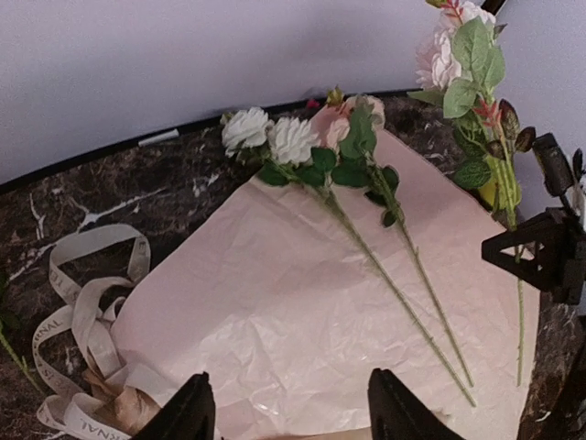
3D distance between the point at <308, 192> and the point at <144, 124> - 25 centimetres
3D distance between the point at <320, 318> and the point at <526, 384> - 40 centimetres
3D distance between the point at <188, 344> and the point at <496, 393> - 44 centimetres
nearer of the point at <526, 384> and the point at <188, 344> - the point at <188, 344>
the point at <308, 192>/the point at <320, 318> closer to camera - the point at <320, 318>
